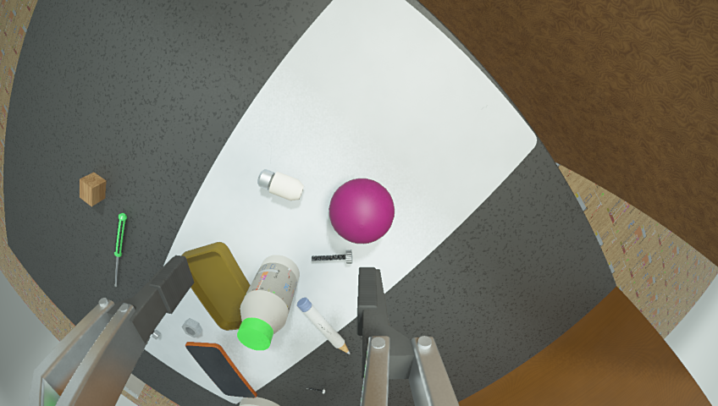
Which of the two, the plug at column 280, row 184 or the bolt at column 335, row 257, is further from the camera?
bolt
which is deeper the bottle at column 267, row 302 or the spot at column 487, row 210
spot at column 487, row 210
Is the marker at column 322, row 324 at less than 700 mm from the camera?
yes
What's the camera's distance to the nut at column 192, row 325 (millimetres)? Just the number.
346
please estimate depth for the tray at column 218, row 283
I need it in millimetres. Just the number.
320
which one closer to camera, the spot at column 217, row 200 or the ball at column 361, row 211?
ball at column 361, row 211
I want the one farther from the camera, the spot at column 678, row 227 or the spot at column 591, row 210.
spot at column 591, row 210
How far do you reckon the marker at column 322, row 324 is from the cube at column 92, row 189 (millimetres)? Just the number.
331
